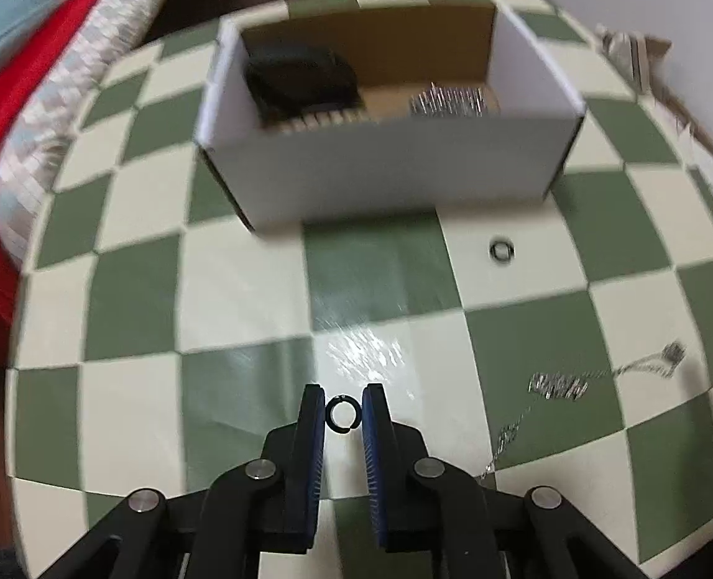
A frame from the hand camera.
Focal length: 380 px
Distance from camera: which is greater, the point at (199, 463) or the checkered table near (245, 309)? the checkered table near (245, 309)
What is the distance between the camera and the black case near (301, 79)? about 212 millimeters
Which is nearer to the camera, would you say: the point at (24, 182) or the white cardboard box near (388, 172)? the white cardboard box near (388, 172)
Which of these is closer to the viewer: the point at (307, 23) or the point at (142, 172)? the point at (307, 23)
Find the depth of the point at (230, 222). about 217 millimeters
